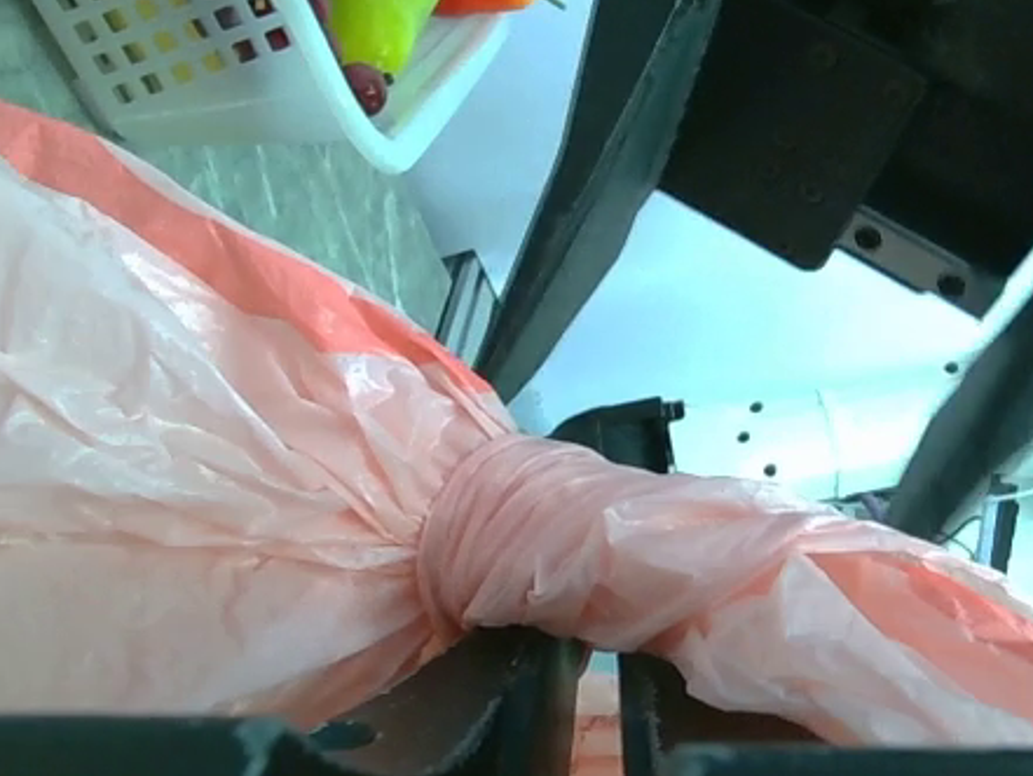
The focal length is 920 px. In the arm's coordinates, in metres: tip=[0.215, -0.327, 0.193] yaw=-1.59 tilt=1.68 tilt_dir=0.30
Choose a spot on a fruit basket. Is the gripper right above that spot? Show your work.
Fruit basket: at (193, 19)
Where the gripper would land: (597, 569)
Gap right in the image ≈ -0.106 m
Gap up in the image ≈ 0.203 m
Image right, in the arm's axes = (cos(yaw), sin(yaw)) = (cos(-1.59), sin(-1.59)) = (-0.019, -1.000)
Image up, in the arm's axes = (-sin(yaw), cos(yaw)) = (1.000, -0.019)
Move = gap right · image right + gap up · image up = -0.106 · (-0.019, -1.000) + 0.203 · (1.000, -0.019) = (0.205, 0.102) m
New position = tip + move = (0.215, -0.327) + (0.205, 0.102) = (0.420, -0.225) m
Distance to move = √(0.205² + 0.102²) = 0.229 m
Lined up (within 0.02 m)? 0.229 ≥ 0.02, so no
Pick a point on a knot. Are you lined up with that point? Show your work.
Knot: at (511, 563)
Where the gripper would land: (597, 569)
Gap right in the image ≈ -0.023 m
Gap up in the image ≈ -0.025 m
Image right, in the arm's axes = (cos(yaw), sin(yaw)) = (cos(-1.59), sin(-1.59)) = (-0.019, -1.000)
Image up, in the arm's axes = (-sin(yaw), cos(yaw)) = (1.000, -0.019)
Move = gap right · image right + gap up · image up = -0.023 · (-0.019, -1.000) + (-0.025) · (1.000, -0.019) = (-0.025, 0.023) m
New position = tip + move = (0.215, -0.327) + (-0.025, 0.023) = (0.190, -0.304) m
Distance to move = √((-0.025)² + 0.023²) = 0.034 m
Lined up (within 0.02 m)? 0.034 ≥ 0.02, so no
